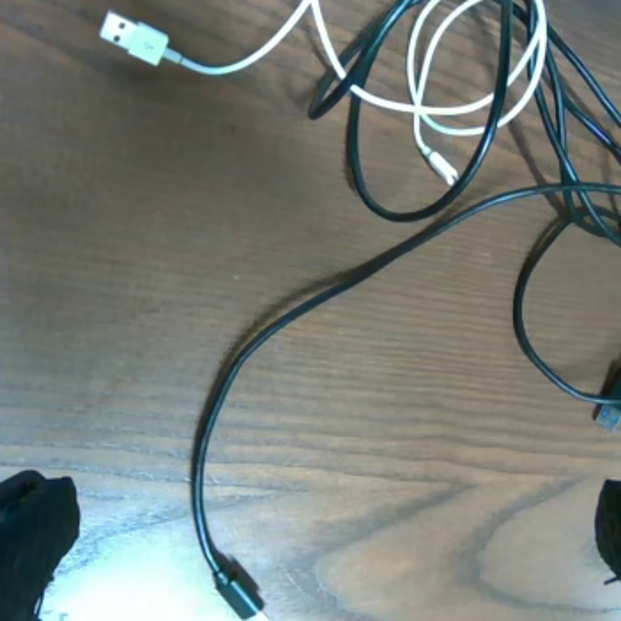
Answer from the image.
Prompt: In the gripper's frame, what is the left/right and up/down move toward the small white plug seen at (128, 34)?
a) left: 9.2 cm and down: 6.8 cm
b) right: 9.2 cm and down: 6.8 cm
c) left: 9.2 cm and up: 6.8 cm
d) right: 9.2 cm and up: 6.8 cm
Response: c

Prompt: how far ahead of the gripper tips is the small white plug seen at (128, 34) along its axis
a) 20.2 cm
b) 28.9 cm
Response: a

